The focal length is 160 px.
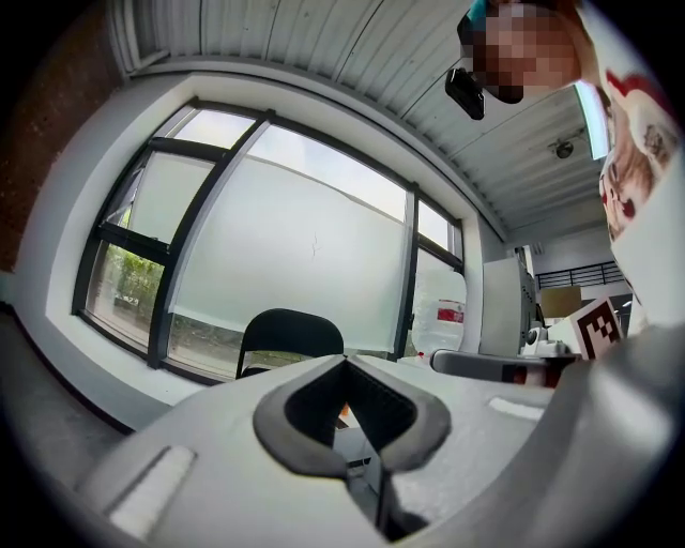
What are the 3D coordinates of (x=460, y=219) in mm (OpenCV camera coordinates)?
(1602, -780, 1893)

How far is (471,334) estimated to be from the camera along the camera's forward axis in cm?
140.6

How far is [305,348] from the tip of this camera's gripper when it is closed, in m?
0.615

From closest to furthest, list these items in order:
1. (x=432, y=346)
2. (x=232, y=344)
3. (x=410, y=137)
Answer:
1. (x=432, y=346)
2. (x=232, y=344)
3. (x=410, y=137)

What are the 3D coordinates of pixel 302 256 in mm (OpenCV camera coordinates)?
(-289, -136, 1077)

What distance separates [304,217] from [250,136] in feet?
2.740

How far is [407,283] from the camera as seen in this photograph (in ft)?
4.264

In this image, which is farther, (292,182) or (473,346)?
(473,346)

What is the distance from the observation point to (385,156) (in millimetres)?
1378

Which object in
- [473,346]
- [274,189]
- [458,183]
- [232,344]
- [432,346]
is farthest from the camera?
[458,183]

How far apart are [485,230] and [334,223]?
2.085 m

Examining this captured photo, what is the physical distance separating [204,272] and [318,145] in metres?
1.441

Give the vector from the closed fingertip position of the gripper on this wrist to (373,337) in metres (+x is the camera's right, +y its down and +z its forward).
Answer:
(0.210, 0.424, 1.089)

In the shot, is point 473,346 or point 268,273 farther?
point 473,346

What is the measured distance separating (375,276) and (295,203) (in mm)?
829

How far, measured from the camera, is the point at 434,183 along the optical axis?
1513 millimetres

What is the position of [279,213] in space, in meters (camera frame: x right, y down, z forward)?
(-0.457, -0.443, 1.054)

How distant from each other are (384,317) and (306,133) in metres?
1.815

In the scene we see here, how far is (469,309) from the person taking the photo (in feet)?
4.985

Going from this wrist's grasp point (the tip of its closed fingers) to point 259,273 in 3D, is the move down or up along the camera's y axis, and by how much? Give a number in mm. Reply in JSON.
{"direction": "up", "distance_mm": 71}

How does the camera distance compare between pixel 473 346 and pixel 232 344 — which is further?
pixel 473 346

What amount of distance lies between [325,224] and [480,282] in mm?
1722

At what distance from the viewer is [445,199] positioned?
1.671m

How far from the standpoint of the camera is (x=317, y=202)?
1178 mm

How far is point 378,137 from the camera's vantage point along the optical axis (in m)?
1.192

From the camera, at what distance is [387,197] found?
1.492 metres

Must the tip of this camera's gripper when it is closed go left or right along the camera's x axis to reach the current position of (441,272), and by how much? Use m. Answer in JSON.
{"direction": "right", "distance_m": 0.461}
